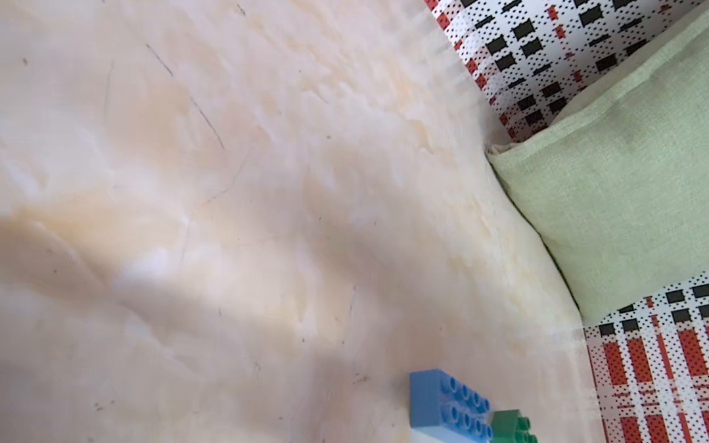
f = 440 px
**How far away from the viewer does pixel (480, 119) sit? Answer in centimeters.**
Estimated at 57.4 centimeters.

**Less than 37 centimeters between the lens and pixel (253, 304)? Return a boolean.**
True

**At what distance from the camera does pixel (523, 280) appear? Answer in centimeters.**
Maybe 53.2 centimeters.

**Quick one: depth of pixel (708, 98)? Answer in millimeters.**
Around 498 millimeters.

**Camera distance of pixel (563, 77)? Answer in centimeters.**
The camera is 66.8 centimeters from pixel (563, 77).

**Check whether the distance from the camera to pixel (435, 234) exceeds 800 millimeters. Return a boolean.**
False

